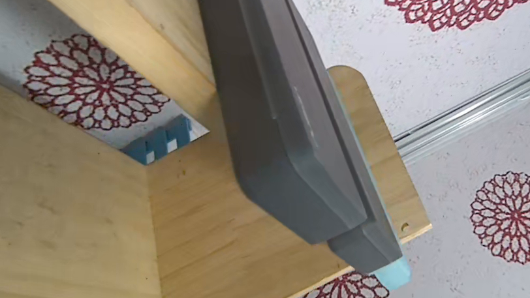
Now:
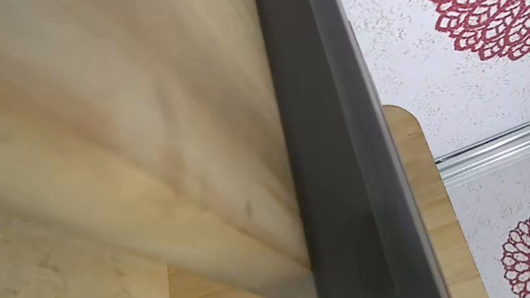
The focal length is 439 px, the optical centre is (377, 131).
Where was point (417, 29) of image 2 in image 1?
[368, 5]
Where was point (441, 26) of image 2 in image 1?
[389, 0]
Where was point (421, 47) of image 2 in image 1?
[374, 21]
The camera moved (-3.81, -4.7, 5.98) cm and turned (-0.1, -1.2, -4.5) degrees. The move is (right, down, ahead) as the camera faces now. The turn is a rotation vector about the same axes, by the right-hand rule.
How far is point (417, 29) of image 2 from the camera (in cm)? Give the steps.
Same point in image 1: (368, 5)
Lens distortion: small, but non-square pixels can throw off triangulation
Estimated depth ~ 55.8 cm
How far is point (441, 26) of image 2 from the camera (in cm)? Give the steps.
Same point in image 1: (389, 0)
Lens distortion: small, but non-square pixels can throw off triangulation
Estimated depth ~ 56.6 cm
